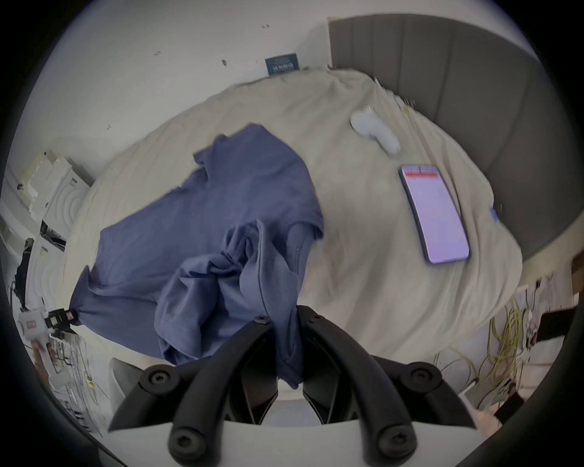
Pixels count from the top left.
From the camera's point of view, is point x=318, y=252 or point x=285, y=117 farther away?
1. point x=318, y=252
2. point x=285, y=117
2
What's the camera's distance to point x=415, y=292?
1. 16 cm
2. 25 cm
3. 10 cm
4. 40 cm
1
Going by depth from the camera, is point x=323, y=146 the nearer one relative to point x=238, y=108?
1. Yes
2. No
1
Camera distance of point x=375, y=337?
1. 50 cm
2. 27 cm
3. 15 cm
3
Point x=387, y=179 is how far from the camera?
1. 8 cm
2. 23 cm
3. 13 cm
4. 40 cm
2
